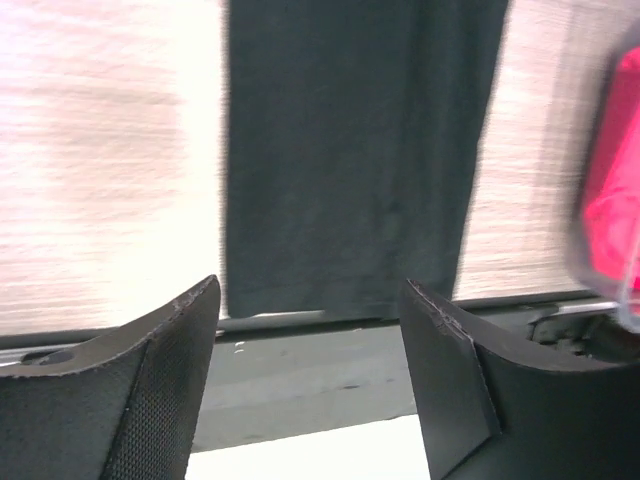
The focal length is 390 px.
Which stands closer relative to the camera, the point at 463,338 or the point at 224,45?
the point at 463,338

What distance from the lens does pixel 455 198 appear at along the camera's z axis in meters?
0.355

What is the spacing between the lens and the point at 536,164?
380 millimetres

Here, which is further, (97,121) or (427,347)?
(97,121)

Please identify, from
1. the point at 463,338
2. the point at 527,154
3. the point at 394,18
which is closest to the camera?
the point at 463,338

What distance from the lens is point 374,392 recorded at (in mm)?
379

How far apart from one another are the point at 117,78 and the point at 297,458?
0.347m

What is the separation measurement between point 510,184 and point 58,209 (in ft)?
1.232

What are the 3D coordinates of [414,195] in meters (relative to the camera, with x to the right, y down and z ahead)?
(0.080, -0.040, 0.337)

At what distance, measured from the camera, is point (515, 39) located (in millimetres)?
337

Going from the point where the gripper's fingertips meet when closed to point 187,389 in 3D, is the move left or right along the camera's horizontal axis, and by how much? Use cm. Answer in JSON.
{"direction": "left", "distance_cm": 3.5}

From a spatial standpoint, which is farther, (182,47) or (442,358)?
(182,47)

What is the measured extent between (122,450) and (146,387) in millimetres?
13

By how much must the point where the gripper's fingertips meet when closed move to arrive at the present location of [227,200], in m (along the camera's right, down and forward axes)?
(-0.065, -0.049, 0.140)

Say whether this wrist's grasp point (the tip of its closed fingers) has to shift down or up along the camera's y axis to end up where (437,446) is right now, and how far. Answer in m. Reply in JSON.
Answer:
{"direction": "down", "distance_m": 0.037}

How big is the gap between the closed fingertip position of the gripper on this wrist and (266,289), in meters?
0.168

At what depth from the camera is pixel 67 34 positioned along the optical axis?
0.764ft

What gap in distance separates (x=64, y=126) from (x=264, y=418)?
0.894 feet

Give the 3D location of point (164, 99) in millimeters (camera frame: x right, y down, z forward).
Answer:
(-104, -95, 259)

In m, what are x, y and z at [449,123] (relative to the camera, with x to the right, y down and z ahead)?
(0.109, -0.101, 0.332)

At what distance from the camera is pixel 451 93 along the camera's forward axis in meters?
0.325

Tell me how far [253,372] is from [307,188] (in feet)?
0.527

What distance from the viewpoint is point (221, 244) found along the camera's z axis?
11.69 inches

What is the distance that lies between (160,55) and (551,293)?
1.452 feet

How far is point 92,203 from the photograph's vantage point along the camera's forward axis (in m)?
0.261

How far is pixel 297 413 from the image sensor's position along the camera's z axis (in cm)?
35.4

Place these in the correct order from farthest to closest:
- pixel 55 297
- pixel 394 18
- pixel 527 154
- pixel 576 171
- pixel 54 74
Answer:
pixel 576 171 > pixel 527 154 > pixel 394 18 > pixel 55 297 > pixel 54 74
